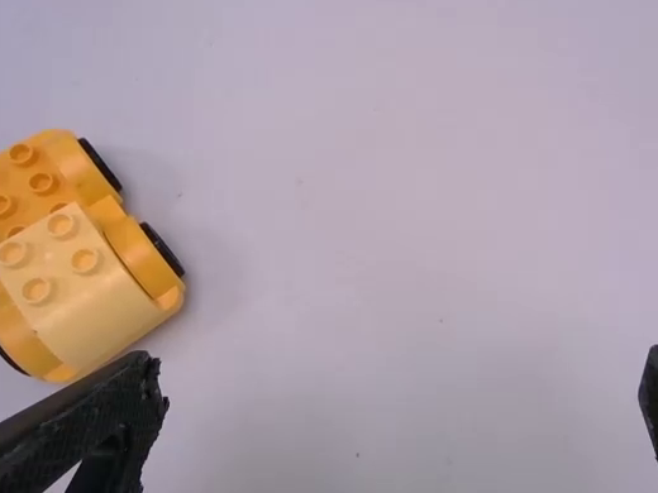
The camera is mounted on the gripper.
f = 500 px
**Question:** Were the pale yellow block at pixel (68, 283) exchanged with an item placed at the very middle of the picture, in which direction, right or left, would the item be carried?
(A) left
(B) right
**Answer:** A

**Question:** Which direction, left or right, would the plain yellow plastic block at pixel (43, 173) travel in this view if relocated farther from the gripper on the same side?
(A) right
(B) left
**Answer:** B

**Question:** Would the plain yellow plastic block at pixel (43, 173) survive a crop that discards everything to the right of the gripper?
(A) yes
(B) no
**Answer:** A

